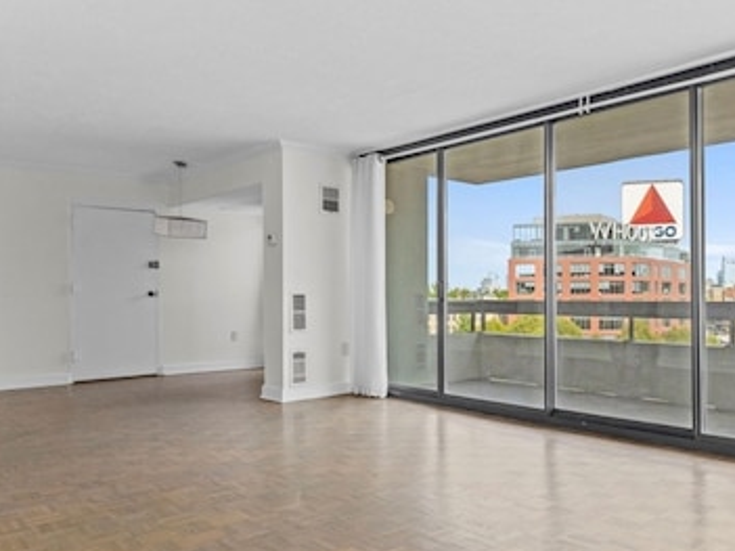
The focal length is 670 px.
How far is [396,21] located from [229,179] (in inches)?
172

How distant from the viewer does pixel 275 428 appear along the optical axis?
5469mm

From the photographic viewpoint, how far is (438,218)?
663cm

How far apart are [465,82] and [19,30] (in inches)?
108

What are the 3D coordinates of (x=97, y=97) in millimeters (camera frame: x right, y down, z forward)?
(-2024, -1357, 5545)

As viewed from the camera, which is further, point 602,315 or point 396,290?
point 396,290

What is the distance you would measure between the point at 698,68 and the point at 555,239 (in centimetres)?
174

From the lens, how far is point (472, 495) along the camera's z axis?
345 centimetres

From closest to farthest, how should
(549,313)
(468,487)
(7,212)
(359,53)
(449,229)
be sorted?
(468,487) < (359,53) < (549,313) < (449,229) < (7,212)

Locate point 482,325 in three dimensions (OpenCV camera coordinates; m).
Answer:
(1.10, 0.48, 6.20)

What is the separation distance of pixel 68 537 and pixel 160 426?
103 inches

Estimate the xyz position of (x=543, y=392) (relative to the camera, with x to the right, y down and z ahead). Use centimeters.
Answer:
(151, 100, 550)

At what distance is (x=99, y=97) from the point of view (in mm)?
5542

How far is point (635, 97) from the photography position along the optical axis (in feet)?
15.3

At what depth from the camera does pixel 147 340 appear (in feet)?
30.2

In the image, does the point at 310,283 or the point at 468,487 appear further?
the point at 310,283

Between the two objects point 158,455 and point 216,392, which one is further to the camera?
point 216,392

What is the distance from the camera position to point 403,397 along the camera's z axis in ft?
22.6

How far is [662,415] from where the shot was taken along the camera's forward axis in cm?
453

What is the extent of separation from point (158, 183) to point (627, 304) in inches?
261

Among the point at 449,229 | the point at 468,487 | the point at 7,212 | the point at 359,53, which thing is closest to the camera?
the point at 468,487

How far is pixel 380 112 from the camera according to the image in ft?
18.7

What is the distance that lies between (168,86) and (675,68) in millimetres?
3608
